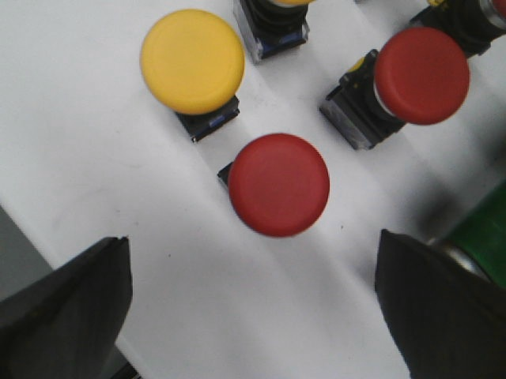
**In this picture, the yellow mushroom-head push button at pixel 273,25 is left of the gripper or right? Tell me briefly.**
Should be right.

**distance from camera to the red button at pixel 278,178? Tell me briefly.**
14.4cm.

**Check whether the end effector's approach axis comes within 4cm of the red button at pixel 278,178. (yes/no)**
yes

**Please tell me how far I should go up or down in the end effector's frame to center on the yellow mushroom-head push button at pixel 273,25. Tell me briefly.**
Jog 7.2cm up.

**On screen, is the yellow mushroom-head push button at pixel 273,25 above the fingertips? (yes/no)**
Yes.

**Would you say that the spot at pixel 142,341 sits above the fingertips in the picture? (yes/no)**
No.

